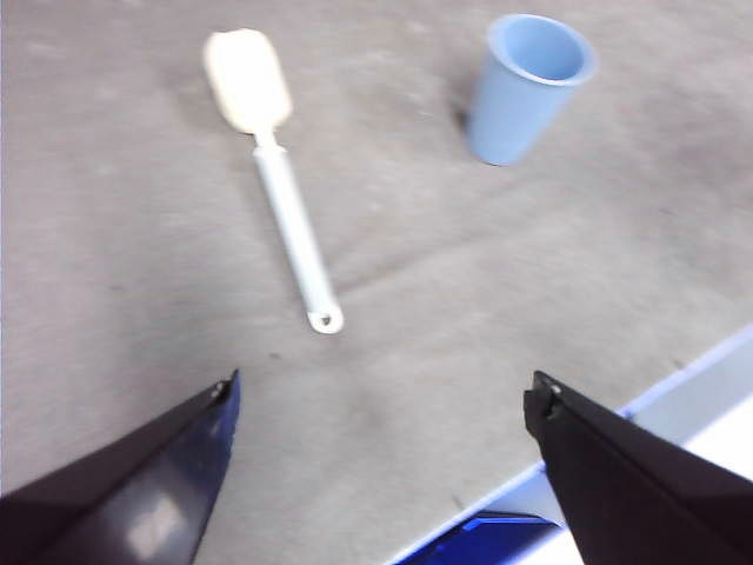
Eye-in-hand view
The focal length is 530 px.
<question>With y measured upward from the image's bottom edge, which of the cup at (539, 59) or the handle at (325, 314) comes first when sorting by y ascending?</question>
<answer>the handle</answer>
<question>If I pad the canvas so the cup at (539, 59) ends up centred, which side needs no padding, right or left?</question>
<answer>left</answer>
<question>Suppose wrapping paper unrolled sideways across the frame reached the handle at (325, 314) first and the cup at (539, 59) second. Which edge, left or right, did it start at?</question>
<answer>left</answer>
